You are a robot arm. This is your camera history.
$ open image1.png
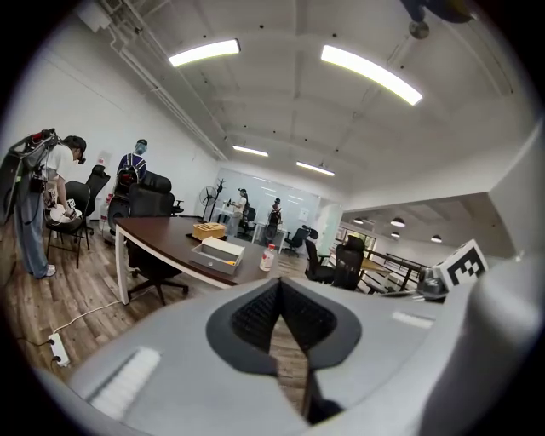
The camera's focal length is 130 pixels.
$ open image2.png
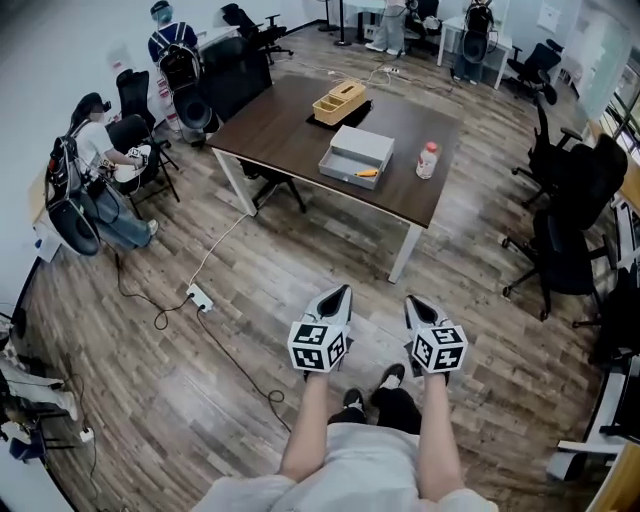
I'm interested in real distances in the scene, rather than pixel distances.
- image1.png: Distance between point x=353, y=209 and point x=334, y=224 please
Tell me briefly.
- About 3.1 feet.
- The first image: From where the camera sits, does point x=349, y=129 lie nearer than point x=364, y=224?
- Yes.
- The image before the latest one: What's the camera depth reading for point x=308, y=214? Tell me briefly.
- I'd say 15.5 feet.
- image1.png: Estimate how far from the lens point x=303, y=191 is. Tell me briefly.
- Close to 15.5 feet.
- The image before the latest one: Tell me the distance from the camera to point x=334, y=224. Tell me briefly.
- 15.5 feet, roughly.
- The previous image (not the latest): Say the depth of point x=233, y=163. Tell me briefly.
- That's 16.4 feet.
